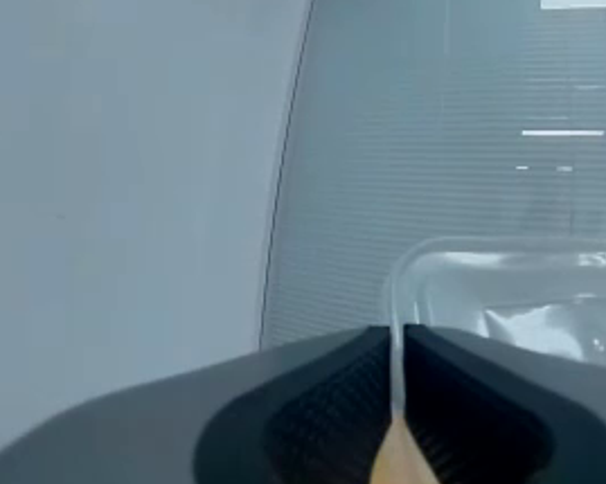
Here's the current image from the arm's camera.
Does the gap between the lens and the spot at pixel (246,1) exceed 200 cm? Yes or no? No.
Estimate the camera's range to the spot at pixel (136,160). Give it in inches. Around 35.3 in.
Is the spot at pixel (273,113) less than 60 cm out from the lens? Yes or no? No.
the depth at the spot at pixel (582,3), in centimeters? Around 58.5 cm.
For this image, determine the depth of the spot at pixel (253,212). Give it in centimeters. Around 108.0 cm.
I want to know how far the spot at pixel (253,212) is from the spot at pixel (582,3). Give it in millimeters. Around 1190 mm.
